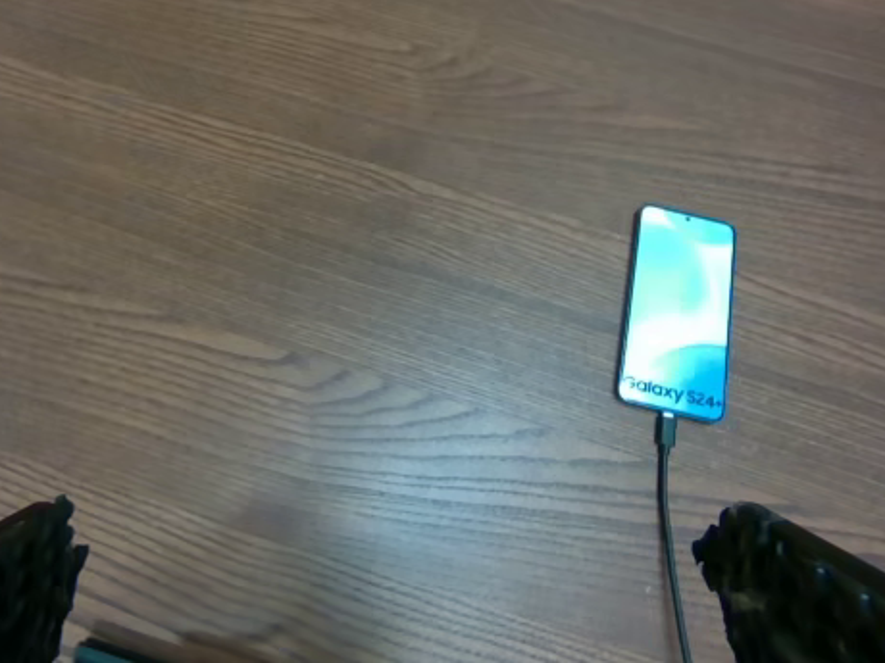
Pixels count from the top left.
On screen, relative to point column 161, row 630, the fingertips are higher.
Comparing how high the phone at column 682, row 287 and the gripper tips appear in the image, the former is higher.
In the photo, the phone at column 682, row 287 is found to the right of the gripper.
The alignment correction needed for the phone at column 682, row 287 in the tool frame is 228 mm to the right and 110 mm down.
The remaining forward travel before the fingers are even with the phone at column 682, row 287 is 354 mm.
